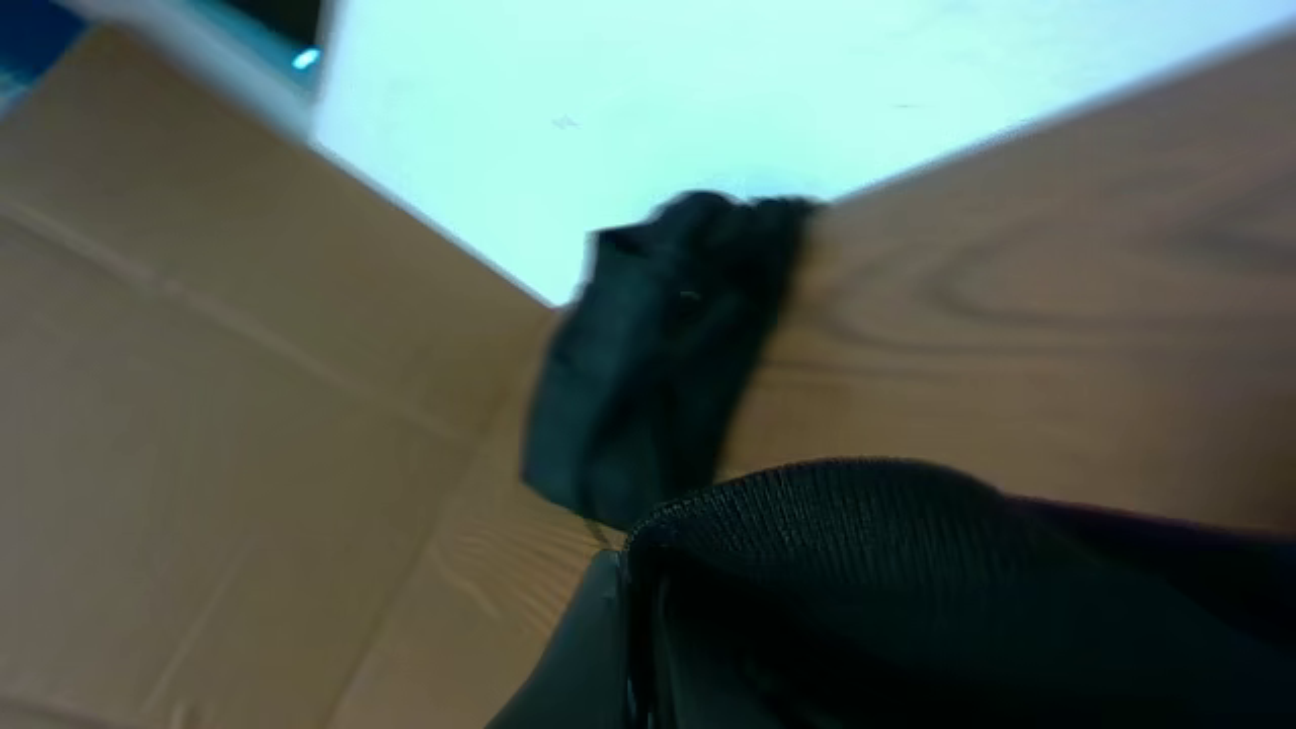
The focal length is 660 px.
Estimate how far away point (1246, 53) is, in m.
0.27
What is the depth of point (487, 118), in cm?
56.4
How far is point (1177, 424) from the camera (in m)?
0.21
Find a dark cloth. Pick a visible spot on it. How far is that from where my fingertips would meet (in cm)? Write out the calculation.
Where the fingertips would meet: at (640, 602), depth ≈ 9.5 cm
Dark cloth: at (655, 347), depth ≈ 40.1 cm
Forward = object depth - fingertip depth = 40.1 - 9.5 = 30.6 cm
Right of the fingertips ≈ 0.8 cm
Down from the fingertips ≈ -4.3 cm
Total distance = √(forward² + right² + down²) = √(30.6² + 0.8² + (-4.3)²) = 30.9 cm
